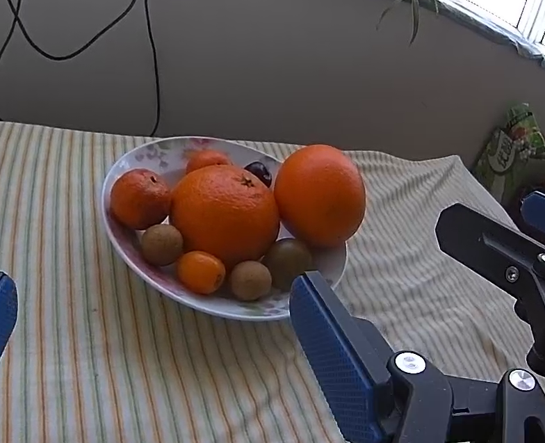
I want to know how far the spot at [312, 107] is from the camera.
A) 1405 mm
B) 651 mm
B

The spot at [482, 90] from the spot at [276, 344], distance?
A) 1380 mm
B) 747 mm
B

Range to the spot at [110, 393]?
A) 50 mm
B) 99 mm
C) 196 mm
C

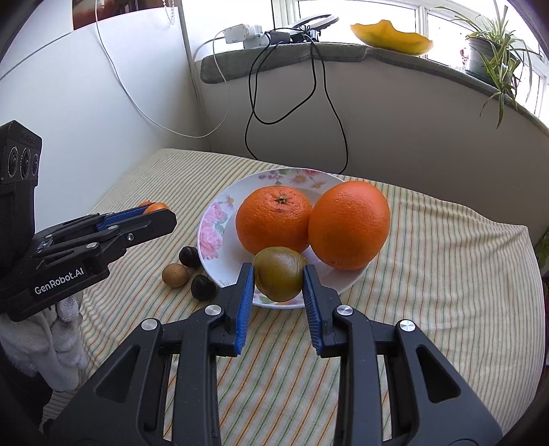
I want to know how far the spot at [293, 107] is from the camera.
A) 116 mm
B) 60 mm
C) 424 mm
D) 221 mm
C

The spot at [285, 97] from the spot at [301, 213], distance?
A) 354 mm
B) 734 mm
A

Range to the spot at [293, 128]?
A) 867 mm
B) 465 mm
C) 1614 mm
B

